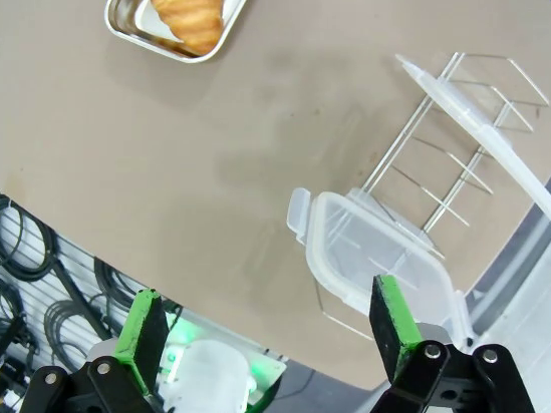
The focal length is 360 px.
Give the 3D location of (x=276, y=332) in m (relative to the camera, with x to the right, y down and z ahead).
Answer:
(0.001, 0.165, 0.460)

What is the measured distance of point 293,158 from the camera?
0.39 metres

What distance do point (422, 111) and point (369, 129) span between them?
0.06m

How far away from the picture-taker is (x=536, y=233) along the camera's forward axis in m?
1.36

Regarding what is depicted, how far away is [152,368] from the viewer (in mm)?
107

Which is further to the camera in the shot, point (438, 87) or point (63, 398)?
point (438, 87)

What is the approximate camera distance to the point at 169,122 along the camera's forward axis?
38.0 cm

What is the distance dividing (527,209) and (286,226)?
31.6cm

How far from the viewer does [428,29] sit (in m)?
0.34

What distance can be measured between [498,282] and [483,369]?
1699mm

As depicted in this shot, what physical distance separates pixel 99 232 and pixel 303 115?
28.7cm

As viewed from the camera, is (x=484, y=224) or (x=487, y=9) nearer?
(x=487, y=9)

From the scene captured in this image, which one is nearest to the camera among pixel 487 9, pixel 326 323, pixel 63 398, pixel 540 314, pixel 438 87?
pixel 63 398

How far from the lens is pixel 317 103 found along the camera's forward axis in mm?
369

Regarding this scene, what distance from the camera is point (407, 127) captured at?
0.37 metres

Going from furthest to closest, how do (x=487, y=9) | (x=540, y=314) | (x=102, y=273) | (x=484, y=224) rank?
1. (x=540, y=314)
2. (x=102, y=273)
3. (x=484, y=224)
4. (x=487, y=9)

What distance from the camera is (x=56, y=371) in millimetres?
85

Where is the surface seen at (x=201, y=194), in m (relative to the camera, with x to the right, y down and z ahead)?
(-0.083, -0.013, 0.405)

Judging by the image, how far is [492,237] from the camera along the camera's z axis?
0.41 metres

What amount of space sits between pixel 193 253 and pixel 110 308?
326 mm

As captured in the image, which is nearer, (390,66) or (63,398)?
(63,398)

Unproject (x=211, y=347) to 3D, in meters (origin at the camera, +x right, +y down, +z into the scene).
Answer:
(-0.116, 0.255, 0.621)

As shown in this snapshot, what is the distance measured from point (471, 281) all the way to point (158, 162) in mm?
420
